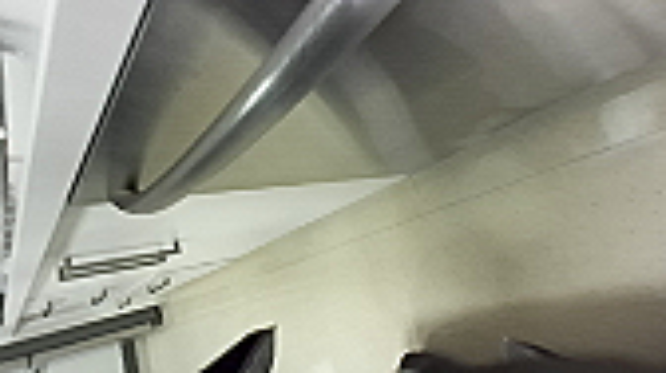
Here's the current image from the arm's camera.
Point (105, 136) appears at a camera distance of twenty-seven centimetres.
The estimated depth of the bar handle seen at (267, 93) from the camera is eighteen centimetres.
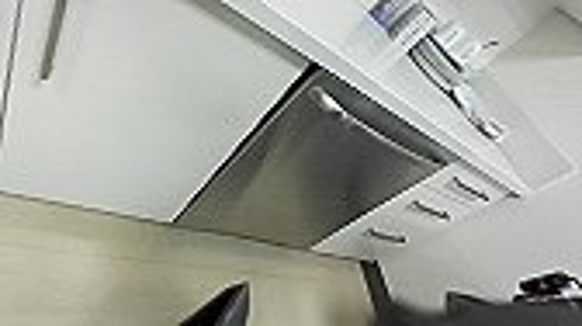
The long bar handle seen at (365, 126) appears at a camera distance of seventy-five centimetres.
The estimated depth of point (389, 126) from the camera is seventy-nine centimetres.
